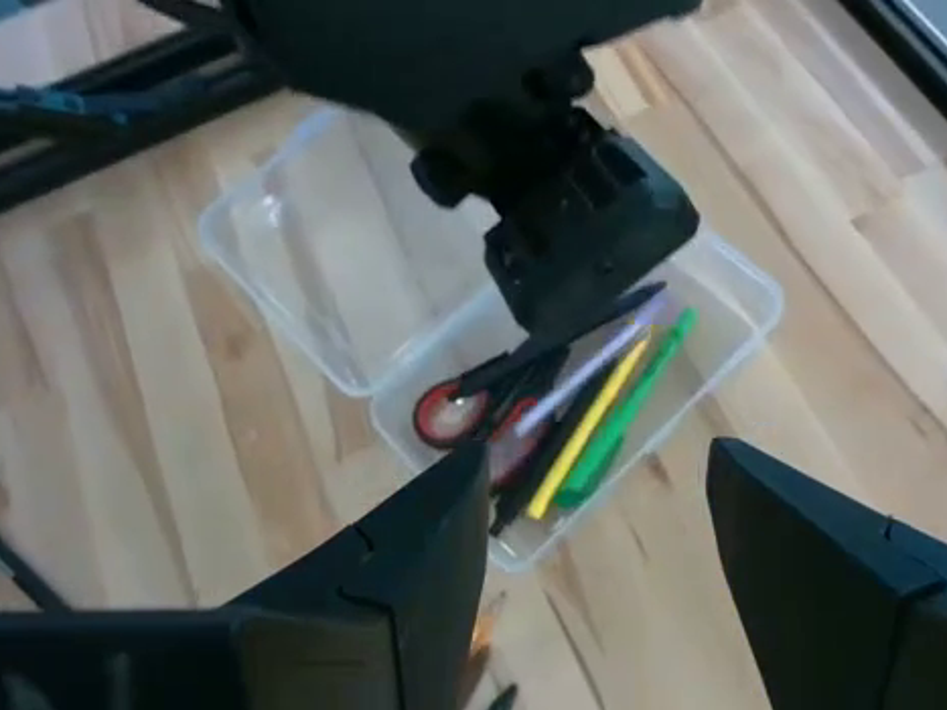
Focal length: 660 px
Query: how far forward along the approach axis is the green marker at (583, 479) relative to the finger tips
Answer in cm.
Result: 21.4
Query: up or down, tool frame, gripper line to the green marker at (583, 479), how far
Answer in cm.
Result: 12.6 down
Query: The yellow marker at (627, 364) closer than 60 cm to the fingertips?
Result: yes
